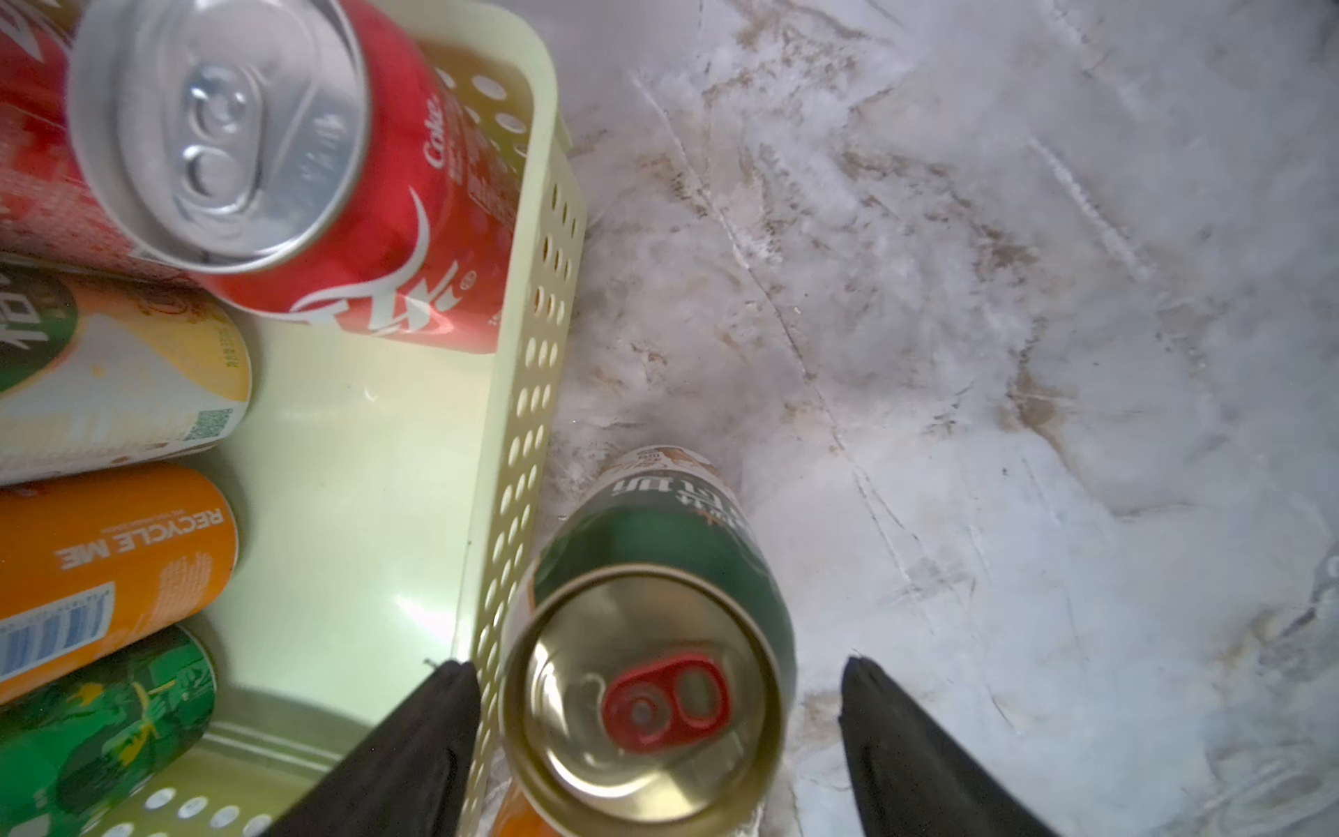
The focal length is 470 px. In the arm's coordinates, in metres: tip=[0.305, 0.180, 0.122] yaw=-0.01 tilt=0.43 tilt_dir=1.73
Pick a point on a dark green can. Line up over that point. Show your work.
Dark green can: at (645, 615)
Spot straight below the gripper: (662, 684)
Offset right in the image ≈ -0.003 m
Offset up in the image ≈ 0.016 m
Image right, in the arm's axes = (cos(yaw), sin(yaw)) = (cos(-0.01), sin(-0.01)) = (1.000, -0.010)
Image up, in the arm's axes = (-sin(yaw), cos(yaw)) = (0.010, 1.000)
Move = offset right × image right + offset up × image up = -0.003 × (1.000, -0.010) + 0.016 × (0.010, 1.000) = (-0.003, 0.016) m
Target = tip + move = (0.305, 0.180) + (-0.003, 0.016) = (0.302, 0.196) m
Length of the move = √((-0.003)² + 0.016²) = 0.016 m
Lined up before the move (within 0.02 m)? 0.016 < 0.02, so yes
